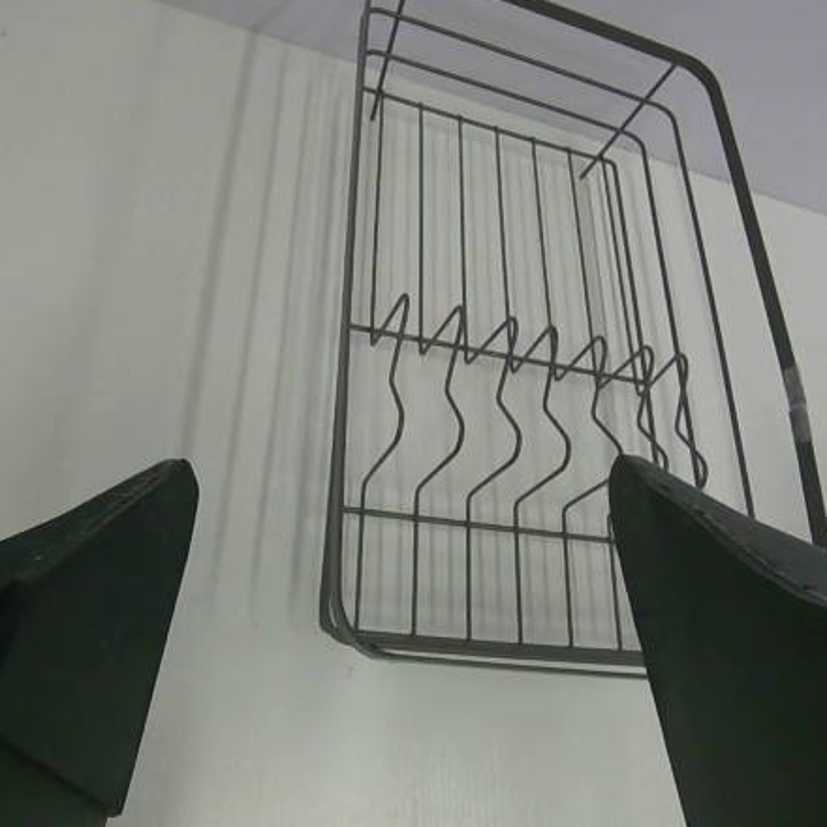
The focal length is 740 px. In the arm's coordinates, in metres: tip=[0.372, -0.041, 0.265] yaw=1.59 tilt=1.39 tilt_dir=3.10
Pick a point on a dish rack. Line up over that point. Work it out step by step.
Dish rack: pixel (562, 307)
Spot straight below the gripper: (228, 656)
Error right in the picture ≈ 0.200 m
Error up in the picture ≈ 0.241 m
Picture right, in the arm's axes = (cos(yaw), sin(yaw)) = (cos(1.59), sin(1.59)) = (-0.019, 1.000)
Picture up, in the arm's axes = (-sin(yaw), cos(yaw)) = (-1.000, -0.019)
Move = error right * picture right + error up * picture up = 0.200 * (-0.019, 1.000) + 0.241 * (-1.000, -0.019) = (-0.245, 0.195) m
New position = tip + move = (0.372, -0.041) + (-0.245, 0.195) = (0.127, 0.154) m
Distance to move = sqrt((-0.245)^2 + 0.195^2) = 0.313 m
Lined up to begin with (within 0.02 m)? 0.313 >= 0.02, so no
